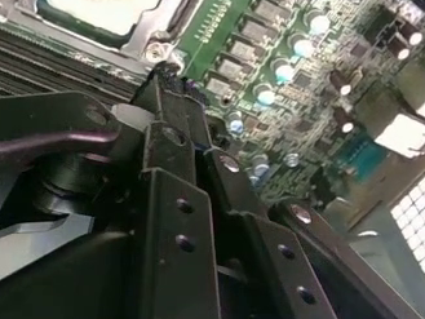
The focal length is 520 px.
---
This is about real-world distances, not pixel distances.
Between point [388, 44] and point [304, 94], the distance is 4.3 cm.
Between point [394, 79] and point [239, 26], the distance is 8.0 cm.
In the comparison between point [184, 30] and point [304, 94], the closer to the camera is point [184, 30].
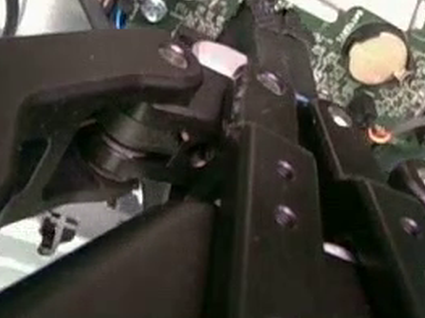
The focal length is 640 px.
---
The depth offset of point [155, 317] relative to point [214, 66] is -6.0 cm.
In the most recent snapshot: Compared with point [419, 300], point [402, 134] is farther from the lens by 15.2 cm.
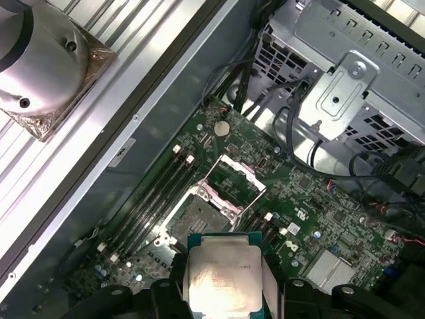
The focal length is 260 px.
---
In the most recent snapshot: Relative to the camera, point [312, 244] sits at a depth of 31.8 cm.
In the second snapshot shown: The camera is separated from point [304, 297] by 7.3 cm.
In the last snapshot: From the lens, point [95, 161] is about 18.3 cm away.
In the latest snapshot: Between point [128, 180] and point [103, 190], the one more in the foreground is point [103, 190].
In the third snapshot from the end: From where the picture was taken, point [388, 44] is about 24.0 cm away.
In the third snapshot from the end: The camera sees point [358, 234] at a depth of 26.8 cm.
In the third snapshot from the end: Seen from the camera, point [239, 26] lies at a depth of 22.6 cm.
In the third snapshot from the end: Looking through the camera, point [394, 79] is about 25.3 cm away.
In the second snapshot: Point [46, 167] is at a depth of 9.9 cm.
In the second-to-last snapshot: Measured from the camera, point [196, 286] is 7.6 cm away.
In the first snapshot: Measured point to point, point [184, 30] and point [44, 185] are 13.3 cm apart.
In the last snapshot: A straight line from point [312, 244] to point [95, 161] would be 26.4 cm long.
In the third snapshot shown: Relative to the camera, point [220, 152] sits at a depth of 33.1 cm.
